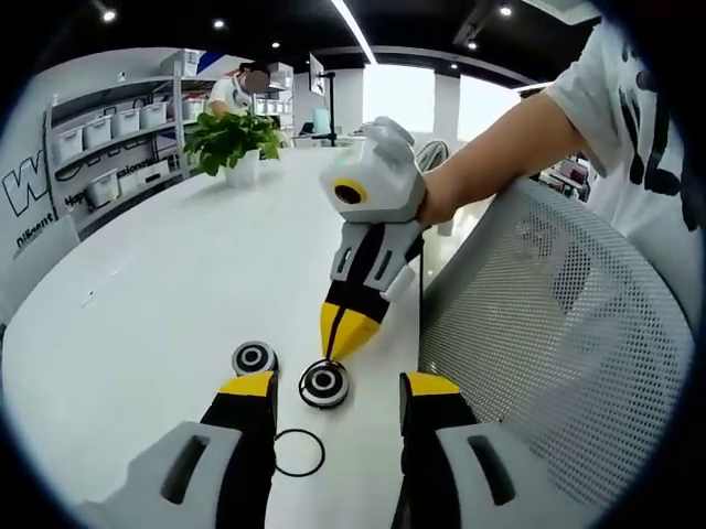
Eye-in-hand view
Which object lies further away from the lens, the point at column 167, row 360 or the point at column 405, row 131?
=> the point at column 167, row 360
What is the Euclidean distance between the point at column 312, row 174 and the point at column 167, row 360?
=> 80.6 cm
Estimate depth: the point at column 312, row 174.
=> 84.3 cm
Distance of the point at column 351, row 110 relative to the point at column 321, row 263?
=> 571.8 cm
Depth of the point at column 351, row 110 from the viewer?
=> 466.0 cm
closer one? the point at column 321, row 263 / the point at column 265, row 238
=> the point at column 321, row 263
